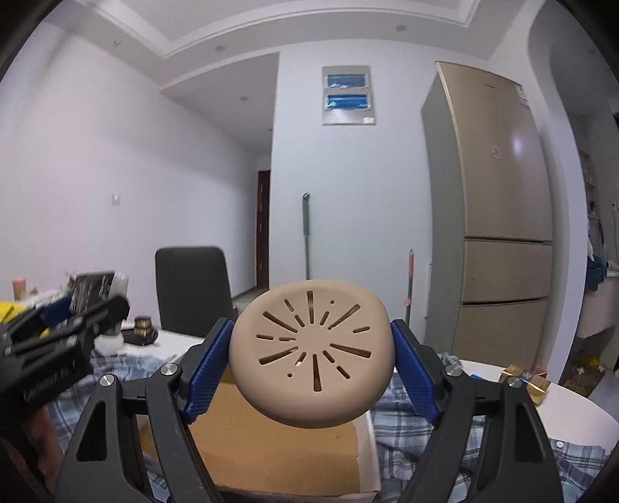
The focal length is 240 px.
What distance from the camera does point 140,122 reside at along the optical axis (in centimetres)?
144.6

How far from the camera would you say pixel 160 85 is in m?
1.523

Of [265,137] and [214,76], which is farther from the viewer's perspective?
[265,137]

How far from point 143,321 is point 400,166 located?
4.510 feet

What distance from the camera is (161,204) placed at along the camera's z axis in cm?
193.4

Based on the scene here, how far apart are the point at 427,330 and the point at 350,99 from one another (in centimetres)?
147.2

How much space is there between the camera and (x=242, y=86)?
1823 mm

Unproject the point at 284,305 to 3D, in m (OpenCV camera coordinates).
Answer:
(-0.012, 0.023, 0.117)

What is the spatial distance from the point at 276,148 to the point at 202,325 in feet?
3.634

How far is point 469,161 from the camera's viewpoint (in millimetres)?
705

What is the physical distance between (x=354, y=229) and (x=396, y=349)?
124.6 centimetres

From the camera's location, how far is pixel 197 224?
256.1cm

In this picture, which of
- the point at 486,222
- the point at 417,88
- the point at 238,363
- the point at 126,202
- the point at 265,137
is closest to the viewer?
the point at 238,363

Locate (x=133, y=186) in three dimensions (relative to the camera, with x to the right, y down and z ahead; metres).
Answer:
(-1.488, -0.613, 1.551)

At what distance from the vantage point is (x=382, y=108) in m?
1.212

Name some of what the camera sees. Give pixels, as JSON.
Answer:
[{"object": "white table", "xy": [561, 410]}, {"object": "pack", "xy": [93, 290]}]

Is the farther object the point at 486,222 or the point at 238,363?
the point at 486,222

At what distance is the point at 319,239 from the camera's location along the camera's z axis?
4.438ft
